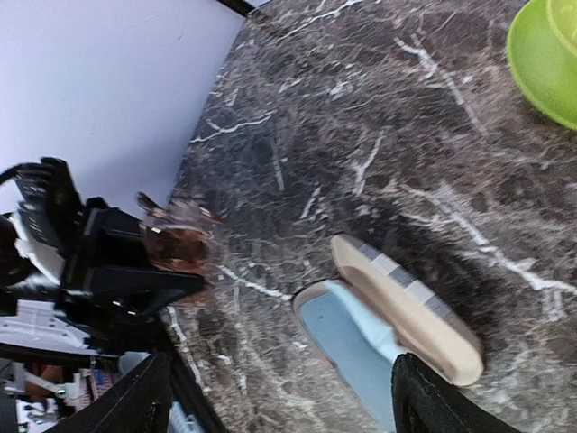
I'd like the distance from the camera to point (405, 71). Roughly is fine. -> 28 centimeters.
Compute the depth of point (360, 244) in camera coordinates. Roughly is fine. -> 22 centimeters.
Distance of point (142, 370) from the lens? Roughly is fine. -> 8 centimeters.
